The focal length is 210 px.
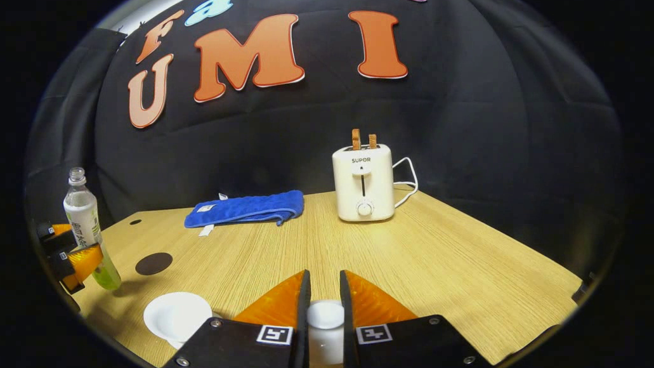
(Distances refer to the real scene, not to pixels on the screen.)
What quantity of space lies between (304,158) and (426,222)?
0.442 meters

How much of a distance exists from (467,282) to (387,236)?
0.655ft

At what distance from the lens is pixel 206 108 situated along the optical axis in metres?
0.567

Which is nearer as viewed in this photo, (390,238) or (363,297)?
(363,297)

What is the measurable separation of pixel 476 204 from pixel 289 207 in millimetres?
654

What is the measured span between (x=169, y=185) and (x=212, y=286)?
0.638 meters

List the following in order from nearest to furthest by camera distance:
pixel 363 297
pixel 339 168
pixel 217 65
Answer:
1. pixel 363 297
2. pixel 339 168
3. pixel 217 65

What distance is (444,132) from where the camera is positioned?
631 mm

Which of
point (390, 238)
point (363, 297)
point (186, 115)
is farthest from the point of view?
point (186, 115)

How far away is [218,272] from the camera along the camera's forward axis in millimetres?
290

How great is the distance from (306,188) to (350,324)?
2.123 ft

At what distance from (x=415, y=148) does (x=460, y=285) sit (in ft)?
1.939

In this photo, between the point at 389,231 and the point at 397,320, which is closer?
the point at 397,320

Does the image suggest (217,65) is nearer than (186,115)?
Yes

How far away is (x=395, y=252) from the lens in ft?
1.045

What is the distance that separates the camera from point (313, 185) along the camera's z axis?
0.712 m

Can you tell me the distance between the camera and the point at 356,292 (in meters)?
0.109

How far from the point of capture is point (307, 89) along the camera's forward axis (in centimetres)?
58.4

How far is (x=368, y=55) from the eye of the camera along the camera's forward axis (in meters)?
0.542

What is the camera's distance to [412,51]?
0.531 metres

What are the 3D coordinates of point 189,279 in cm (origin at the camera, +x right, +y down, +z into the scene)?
(-23.8, 19.0, 25.8)

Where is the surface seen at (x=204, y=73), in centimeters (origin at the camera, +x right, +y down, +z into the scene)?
(-42.3, -44.0, 51.3)

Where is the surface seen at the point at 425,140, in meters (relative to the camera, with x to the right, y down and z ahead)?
(0.366, -0.181, 0.674)
